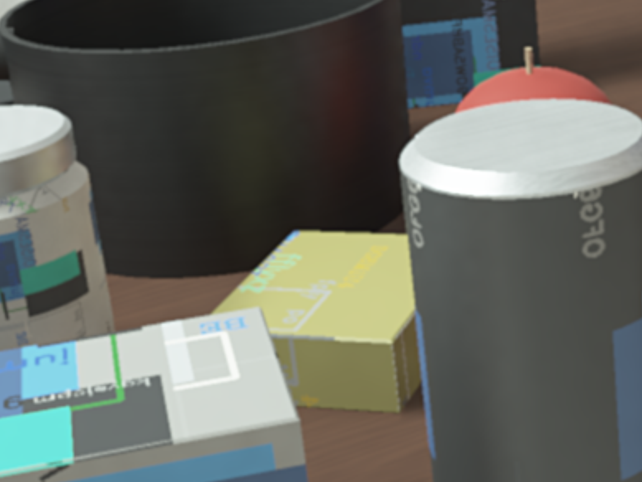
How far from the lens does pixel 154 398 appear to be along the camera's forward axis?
0.45 m

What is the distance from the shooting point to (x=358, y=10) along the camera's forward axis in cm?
68.4

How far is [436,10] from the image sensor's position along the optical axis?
858mm

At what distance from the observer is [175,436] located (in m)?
0.42

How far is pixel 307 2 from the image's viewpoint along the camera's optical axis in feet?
2.65

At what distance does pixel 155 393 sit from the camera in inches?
17.63

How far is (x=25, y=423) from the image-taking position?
441 millimetres

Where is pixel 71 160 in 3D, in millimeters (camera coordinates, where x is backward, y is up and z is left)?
(-580, 27, 83)

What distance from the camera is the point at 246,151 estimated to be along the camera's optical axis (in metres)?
0.67

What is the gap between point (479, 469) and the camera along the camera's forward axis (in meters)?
0.43
